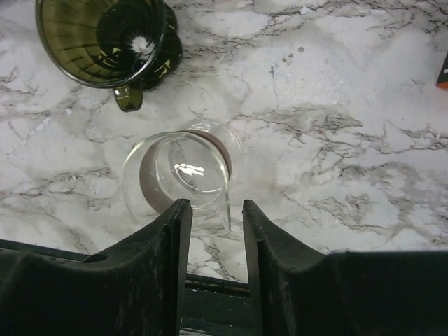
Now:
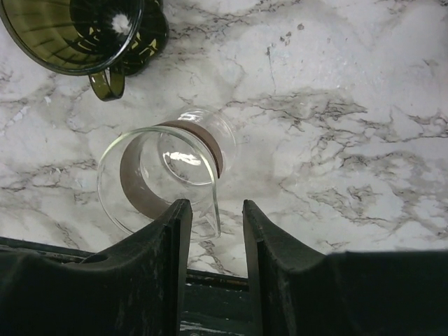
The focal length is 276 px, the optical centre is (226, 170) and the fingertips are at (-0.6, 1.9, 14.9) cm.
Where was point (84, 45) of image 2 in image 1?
[108, 63]
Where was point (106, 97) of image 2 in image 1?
[127, 108]
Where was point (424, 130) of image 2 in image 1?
[415, 143]
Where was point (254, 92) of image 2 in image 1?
[259, 106]
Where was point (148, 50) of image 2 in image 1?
[163, 68]
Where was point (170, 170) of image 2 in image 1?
[180, 178]
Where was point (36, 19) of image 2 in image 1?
[69, 40]
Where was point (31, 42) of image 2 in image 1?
[64, 59]
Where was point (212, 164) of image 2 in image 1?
[224, 165]
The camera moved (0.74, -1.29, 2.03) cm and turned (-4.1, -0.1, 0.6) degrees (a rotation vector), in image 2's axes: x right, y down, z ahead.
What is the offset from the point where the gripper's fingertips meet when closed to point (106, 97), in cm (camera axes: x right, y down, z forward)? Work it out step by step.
In image 1: (127, 108)
Lens distortion: small
Without the rotation = (127, 108) rotated by (4.1, 0.1, -0.6) degrees = (125, 88)
Disparity in x = 125 − 106 = 19 px
Pixels from centre = 125 − 226 = -101 px
Depth = (focal length × move right − pixels from centre × move ahead) ÷ disparity = (276 × 0.74 − (-101) × 2.03) ÷ 19 = (204.24 − (-205.03)) ÷ 19 = 409.27 ÷ 19 = 21.5 cm
Right of the camera = (x − centre x) × depth ÷ focal length = (106 − 226) × 21.5 ÷ 276 = -9.3 cm
Down from the camera = (y − centre y) × depth ÷ focal length = (97 − 170) × 21.5 ÷ 276 = -5.7 cm
Offset = (right, down, depth) − fingertips = (-9.3, -5.7, 21.5) − (-0.6, 1.9, 14.9) = (-8.7, -7.6, 6.6) cm
Would closing now pinch that exact spot? no
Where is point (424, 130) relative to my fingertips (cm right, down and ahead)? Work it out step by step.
In image 1: (415, 143)
Lens distortion: small
Without the rotation = (415, 143) rotated by (4.1, 0.1, -0.6) degrees = (417, 121)
Disparity in y = 121 − 130 = -9 px, too small to triangulate
Estimated depth ≈ 26.6 cm
Right of the camera ≈ 19.5 cm
Down from the camera ≈ -3.9 cm
Offset = (right, down, depth) − fingertips = (19.5, -3.9, 26.6) − (-0.6, 1.9, 14.9) = (20.1, -5.8, 11.7) cm
Would closing now pinch that exact spot? no
